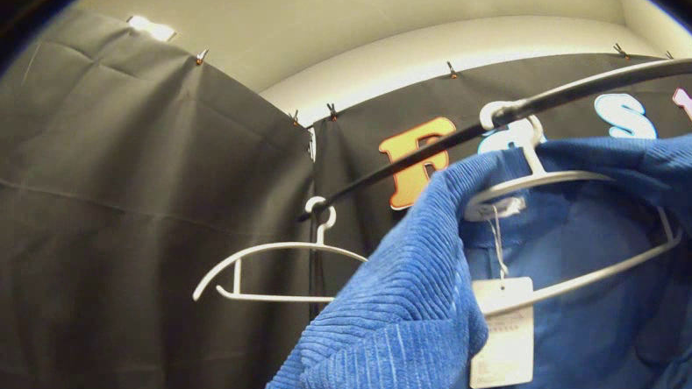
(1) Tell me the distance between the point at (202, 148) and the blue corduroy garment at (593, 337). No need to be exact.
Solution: ~87 cm
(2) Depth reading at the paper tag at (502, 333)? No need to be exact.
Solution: Roughly 16 cm from the viewpoint.
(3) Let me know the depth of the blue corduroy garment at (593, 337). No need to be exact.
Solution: Somewhere near 12 cm.
